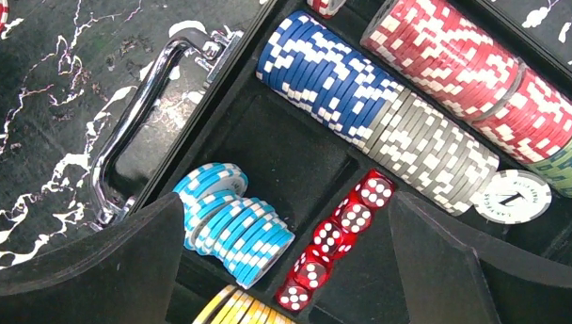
Estimate the real-world distance between the point at <505, 125> and the point at <292, 290>. I need it in cm. Just the number.

14.3

distance from camera to the point at <405, 276> in cm? Just the number.

12.9

Which is nearer in depth, the point at <505, 125> or the point at <292, 290>?

point at <505, 125>

From where the camera is, is the point at <223, 248> the more distant one compared to the point at <18, 247>? (yes/no)

no

Estimate how far from the lens the point at <114, 70> is. I need it in cm. Just the number.

23.1

How far apart, point to point, are the point at <18, 247> and the point at <223, 248> in cm? Just the number.

14.2

Is the point at <380, 48> more distant from the camera than 8 cm? (yes/no)

yes

